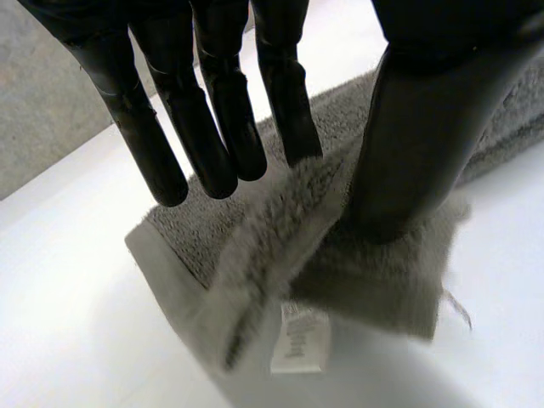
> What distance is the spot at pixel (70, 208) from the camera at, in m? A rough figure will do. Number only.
0.43
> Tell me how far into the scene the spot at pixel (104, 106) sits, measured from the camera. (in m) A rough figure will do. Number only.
0.59
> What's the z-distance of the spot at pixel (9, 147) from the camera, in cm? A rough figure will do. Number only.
54
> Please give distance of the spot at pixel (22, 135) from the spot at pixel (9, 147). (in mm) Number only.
28
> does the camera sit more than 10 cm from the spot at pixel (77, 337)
yep
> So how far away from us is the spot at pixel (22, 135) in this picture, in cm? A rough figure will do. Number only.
54
